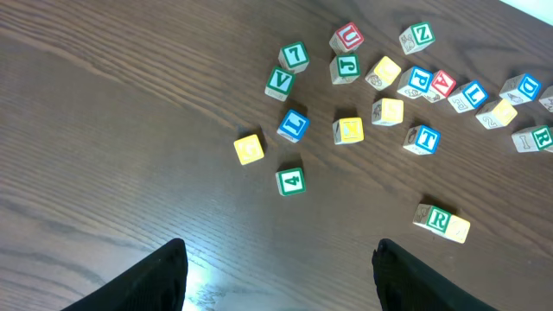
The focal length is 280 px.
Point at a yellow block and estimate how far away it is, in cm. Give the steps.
Location: (386, 70)
Edges: (378, 62), (395, 77)
Size in the image = √((395 − 378)² + (77 − 62)²) = 23 px
True size ≈ 3.0 cm
Depth = focal length × true size ÷ size in the image = 280 × 3.0 ÷ 23 = 36.5 cm
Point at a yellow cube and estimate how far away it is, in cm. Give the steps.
Location: (246, 145)
Edges: (245, 137), (253, 161)
Size in the image = √((253 − 245)² + (161 − 137)²) = 25 px
True size ≈ 3.1 cm
Depth = focal length × true size ÷ size in the image = 280 × 3.1 ÷ 25 = 34.7 cm
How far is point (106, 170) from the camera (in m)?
0.353
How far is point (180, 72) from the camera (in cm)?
37.3
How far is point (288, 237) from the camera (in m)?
0.374
